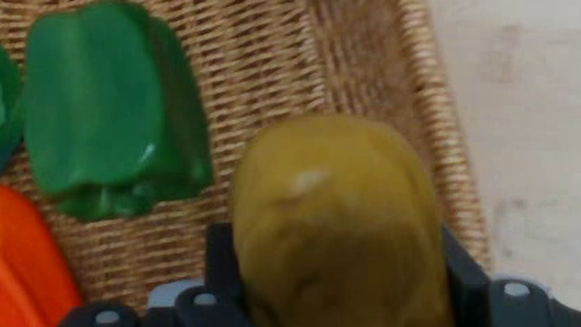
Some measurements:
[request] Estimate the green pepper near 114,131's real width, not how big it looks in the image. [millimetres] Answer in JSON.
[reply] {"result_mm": 72}
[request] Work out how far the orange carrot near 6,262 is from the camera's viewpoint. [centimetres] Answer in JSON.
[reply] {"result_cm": 33.2}
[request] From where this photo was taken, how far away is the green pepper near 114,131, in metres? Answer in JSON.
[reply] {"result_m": 0.300}
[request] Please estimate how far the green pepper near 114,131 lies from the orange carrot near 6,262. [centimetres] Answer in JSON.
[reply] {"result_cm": 7.5}
